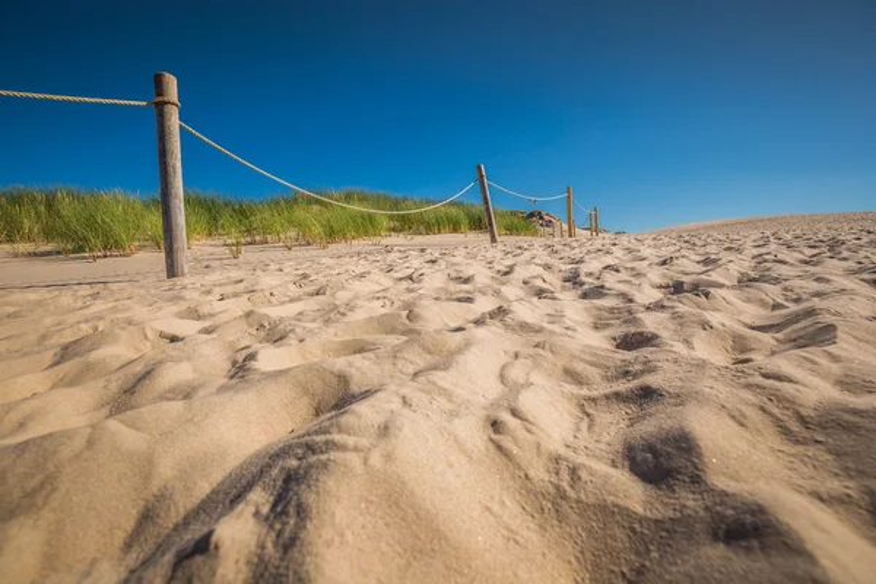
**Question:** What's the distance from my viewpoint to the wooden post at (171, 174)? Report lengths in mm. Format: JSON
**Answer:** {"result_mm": 2661}

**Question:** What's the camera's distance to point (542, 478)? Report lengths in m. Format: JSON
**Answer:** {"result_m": 1.01}

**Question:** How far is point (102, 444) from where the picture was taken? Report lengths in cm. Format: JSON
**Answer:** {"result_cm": 108}

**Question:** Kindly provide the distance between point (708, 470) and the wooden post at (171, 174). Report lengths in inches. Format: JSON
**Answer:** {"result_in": 109}

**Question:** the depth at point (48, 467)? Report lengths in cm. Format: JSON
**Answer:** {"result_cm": 104}

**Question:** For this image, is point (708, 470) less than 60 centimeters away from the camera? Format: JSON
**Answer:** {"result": false}

